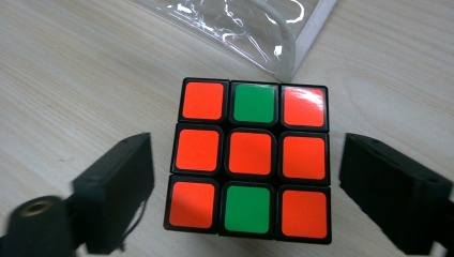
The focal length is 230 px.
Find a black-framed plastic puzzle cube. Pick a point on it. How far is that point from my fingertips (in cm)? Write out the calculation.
Where the fingertips would meet: at (245, 141), depth ≈ 11.2 cm
Black-framed plastic puzzle cube: at (247, 190), depth ≈ 8.0 cm
Forward = object depth − fingertip depth = 8.0 − 11.2 = -3.2 cm
Right of the fingertips ≈ -0.2 cm
Down from the fingertips ≈ 1.5 cm
Distance = √(forward² + right² + down²) = √((-3.2)² + (-0.2)² + 1.5²) = 3.5 cm
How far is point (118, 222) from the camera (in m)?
0.07
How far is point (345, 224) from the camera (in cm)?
12.7
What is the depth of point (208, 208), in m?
0.08
